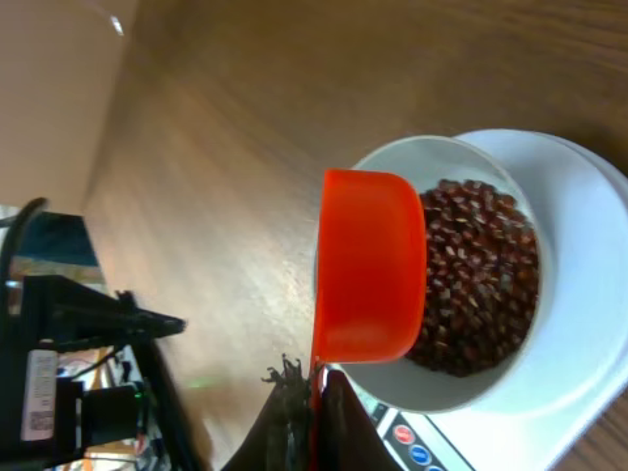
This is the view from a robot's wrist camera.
Query: Is the spot at pixel (267, 436) further back in the scene than the spot at pixel (493, 435)? Reply YES or NO.
Result: NO.
Query: Quick sanity check: the spot at pixel (584, 246) more than 300 millimetres out from the camera? Reply YES or NO.
Result: NO.
Query: Could you estimate how far the spot at pixel (241, 279) is from the camera, in millimetres?
Result: Approximately 435 millimetres.
Query: The spot at pixel (117, 446) further away than the spot at pixel (548, 101)? Reply YES or NO.
Result: YES.
Query: How far is the spot at pixel (584, 246) located from the spot at pixel (442, 348), in millimetres?
Result: Approximately 78 millimetres.
Query: the depth at the spot at pixel (442, 348), in millimetres?
Result: Approximately 206 millimetres.
